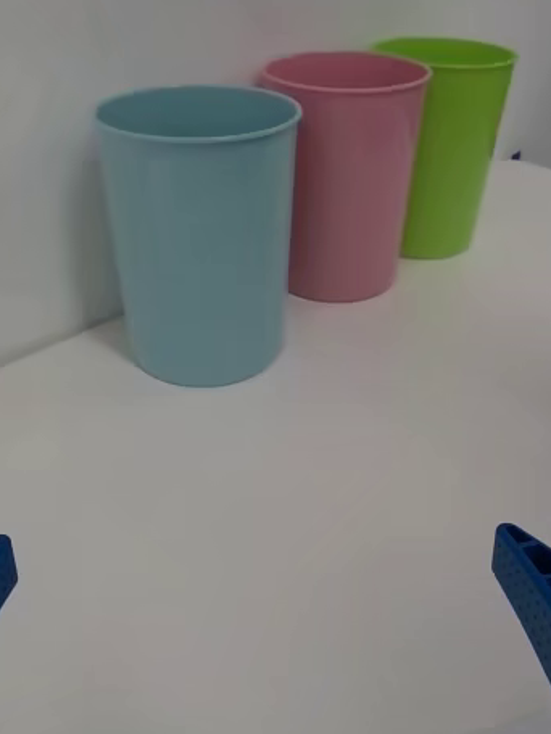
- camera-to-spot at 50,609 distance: 39.1 centimeters
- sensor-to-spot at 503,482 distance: 48.3 centimeters
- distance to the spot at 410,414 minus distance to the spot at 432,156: -15.0 centimeters
